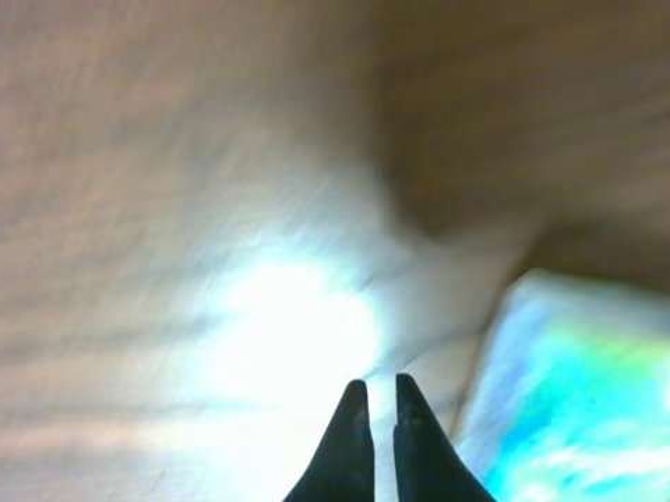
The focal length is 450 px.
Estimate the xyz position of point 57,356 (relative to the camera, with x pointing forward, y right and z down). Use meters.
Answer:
(0.153, -0.090, 0.034)

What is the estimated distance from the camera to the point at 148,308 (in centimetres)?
14.3

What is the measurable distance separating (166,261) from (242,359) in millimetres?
38

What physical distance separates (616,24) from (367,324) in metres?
0.099

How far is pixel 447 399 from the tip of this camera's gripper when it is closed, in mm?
57

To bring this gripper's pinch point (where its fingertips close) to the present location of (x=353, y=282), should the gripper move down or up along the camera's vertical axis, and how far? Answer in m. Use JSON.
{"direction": "up", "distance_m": 0.025}

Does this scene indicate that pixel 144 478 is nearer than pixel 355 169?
No

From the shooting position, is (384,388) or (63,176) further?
(63,176)

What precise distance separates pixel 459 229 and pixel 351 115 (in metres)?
0.042

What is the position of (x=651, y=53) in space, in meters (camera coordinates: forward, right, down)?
(0.100, 0.075, -0.047)

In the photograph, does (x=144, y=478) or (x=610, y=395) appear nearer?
(x=610, y=395)

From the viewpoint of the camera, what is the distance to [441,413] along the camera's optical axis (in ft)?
0.472

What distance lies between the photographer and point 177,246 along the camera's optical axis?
13.4 centimetres

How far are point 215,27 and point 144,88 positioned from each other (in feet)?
0.081

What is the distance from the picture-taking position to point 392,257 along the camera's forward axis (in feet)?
0.416

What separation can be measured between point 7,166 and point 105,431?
0.304 feet

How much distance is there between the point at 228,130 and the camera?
0.392 feet

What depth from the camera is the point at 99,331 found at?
148 millimetres

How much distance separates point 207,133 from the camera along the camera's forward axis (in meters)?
0.121

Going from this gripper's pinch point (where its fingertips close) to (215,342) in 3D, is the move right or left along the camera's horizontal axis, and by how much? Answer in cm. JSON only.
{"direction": "left", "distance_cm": 4.4}

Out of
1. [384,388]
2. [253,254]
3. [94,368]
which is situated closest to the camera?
[384,388]

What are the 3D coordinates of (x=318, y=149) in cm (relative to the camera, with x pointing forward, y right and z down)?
(11.8, -0.4, -2.6)

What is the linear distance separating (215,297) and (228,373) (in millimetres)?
27

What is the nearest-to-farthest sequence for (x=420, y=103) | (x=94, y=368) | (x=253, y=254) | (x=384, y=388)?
(x=384, y=388), (x=420, y=103), (x=253, y=254), (x=94, y=368)

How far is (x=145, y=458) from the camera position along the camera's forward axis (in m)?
0.166

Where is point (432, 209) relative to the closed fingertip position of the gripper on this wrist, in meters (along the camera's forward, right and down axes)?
(0.026, 0.019, -0.045)

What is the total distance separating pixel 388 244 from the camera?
0.412ft
